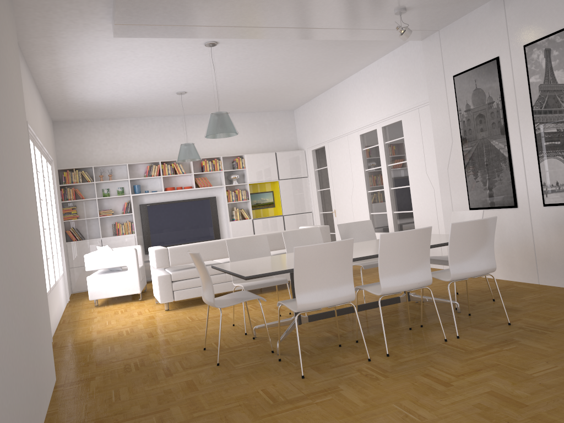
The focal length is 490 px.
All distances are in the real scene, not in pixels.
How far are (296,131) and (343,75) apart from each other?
9.85ft

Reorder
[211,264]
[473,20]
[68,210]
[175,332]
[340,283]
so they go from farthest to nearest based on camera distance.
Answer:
[68,210] > [211,264] > [473,20] > [175,332] > [340,283]

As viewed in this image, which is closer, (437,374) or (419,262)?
(437,374)

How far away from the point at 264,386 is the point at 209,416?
1.67 feet

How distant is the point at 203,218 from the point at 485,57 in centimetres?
681

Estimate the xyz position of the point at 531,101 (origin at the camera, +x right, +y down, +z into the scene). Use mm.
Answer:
(2729, -1089, 5335)

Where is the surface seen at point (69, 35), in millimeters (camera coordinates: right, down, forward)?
(-2485, -1940, 5715)

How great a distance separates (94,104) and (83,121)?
133 cm

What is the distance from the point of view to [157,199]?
34.7 feet

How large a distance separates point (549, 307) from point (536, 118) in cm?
206

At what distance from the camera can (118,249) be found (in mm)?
8498

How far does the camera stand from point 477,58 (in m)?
6.00

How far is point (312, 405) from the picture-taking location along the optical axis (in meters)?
2.96

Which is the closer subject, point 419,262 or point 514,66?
point 419,262

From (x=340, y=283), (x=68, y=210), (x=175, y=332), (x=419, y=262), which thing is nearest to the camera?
(x=340, y=283)

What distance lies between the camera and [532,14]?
5.22m

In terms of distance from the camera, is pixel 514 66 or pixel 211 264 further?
pixel 211 264

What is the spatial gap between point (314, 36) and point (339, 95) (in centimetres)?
354

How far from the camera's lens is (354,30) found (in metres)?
6.17

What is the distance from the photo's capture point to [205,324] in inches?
217

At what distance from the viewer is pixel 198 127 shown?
11052mm

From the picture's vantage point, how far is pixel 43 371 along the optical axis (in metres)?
3.45

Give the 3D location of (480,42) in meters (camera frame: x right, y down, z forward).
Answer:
(2.41, -1.93, 5.93)
